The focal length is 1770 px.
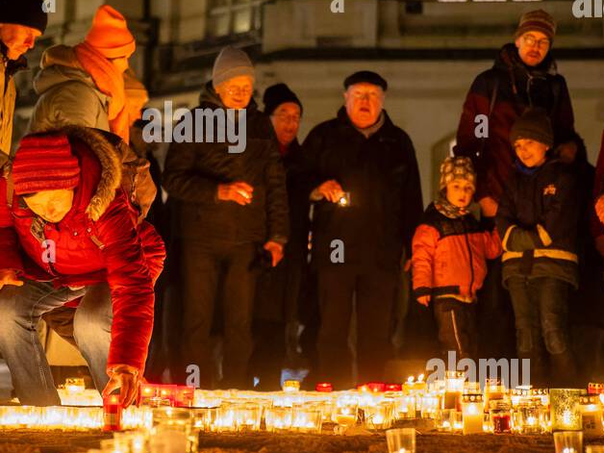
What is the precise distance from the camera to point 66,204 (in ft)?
24.9

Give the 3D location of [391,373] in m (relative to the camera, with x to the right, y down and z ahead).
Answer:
(0.58, 0.94, 11.44)

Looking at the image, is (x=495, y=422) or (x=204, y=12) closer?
(x=495, y=422)

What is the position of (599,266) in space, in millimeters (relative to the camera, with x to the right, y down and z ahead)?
(1896, 256, 11423)

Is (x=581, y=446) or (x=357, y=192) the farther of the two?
(x=357, y=192)

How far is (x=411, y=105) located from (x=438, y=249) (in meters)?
10.7

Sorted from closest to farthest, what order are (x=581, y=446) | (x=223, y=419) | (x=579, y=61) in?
(x=581, y=446) → (x=223, y=419) → (x=579, y=61)

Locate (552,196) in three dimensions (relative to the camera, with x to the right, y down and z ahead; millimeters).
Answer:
(1533, -184, 10941)

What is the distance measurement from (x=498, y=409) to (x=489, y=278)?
373 cm

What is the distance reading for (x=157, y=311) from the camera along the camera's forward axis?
12.4m

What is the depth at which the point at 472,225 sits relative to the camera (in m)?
11.4

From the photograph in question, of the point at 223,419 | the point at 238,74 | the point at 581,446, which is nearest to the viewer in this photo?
the point at 581,446

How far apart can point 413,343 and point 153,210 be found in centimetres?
222

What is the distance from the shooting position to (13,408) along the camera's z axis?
7.20m

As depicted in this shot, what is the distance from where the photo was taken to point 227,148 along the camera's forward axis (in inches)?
438

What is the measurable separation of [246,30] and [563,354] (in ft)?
49.0

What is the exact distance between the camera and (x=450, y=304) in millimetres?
11294

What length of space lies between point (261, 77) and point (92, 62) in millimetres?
13328

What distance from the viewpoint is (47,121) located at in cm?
873

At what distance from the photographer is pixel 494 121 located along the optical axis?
37.7ft

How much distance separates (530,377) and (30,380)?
12.5ft

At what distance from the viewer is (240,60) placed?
11103 millimetres

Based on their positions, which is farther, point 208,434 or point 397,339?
point 397,339
